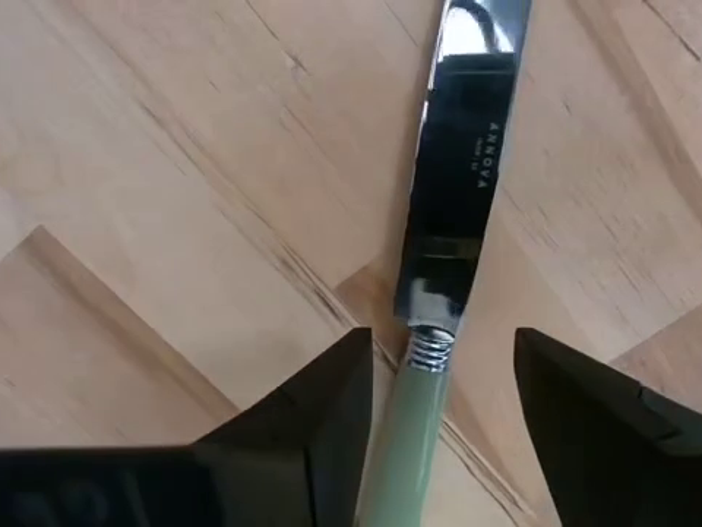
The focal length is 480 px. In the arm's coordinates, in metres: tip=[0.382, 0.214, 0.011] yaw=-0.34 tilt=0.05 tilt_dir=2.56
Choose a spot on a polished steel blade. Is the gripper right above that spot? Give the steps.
Polished steel blade: at (443, 251)
Where the gripper would land: (449, 324)
Error right in the picture ≈ -0.002 m
Error up in the picture ≈ 0.020 m
Picture right, in the arm's axes = (cos(yaw), sin(yaw)) = (cos(-0.34), sin(-0.34)) = (0.943, -0.333)
Picture up, in the arm's axes = (-sin(yaw), cos(yaw)) = (0.333, 0.943)
Move = error right × picture right + error up × picture up = -0.002 × (0.943, -0.333) + 0.020 × (0.333, 0.943) = (0.005, 0.020) m
Target = tip + move = (0.382, 0.214) + (0.005, 0.020) = (0.387, 0.234) m
Distance to move = √(0.005² + 0.020²) = 0.021 m
Lined up (within 0.02 m)? 0.021 ≥ 0.02, so no
